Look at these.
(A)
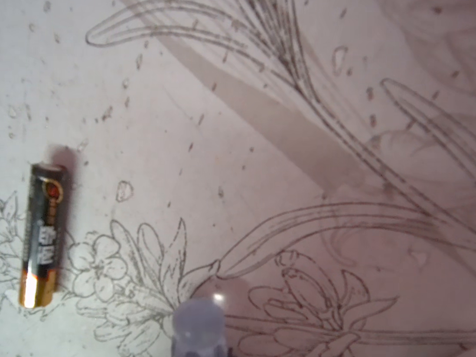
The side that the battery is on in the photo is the left.
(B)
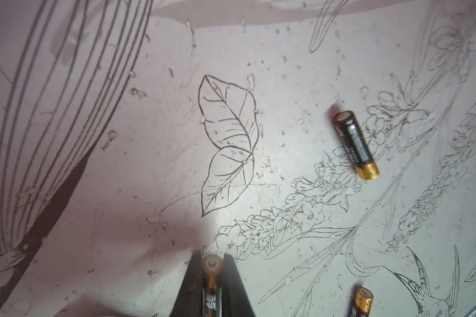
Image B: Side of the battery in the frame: right.
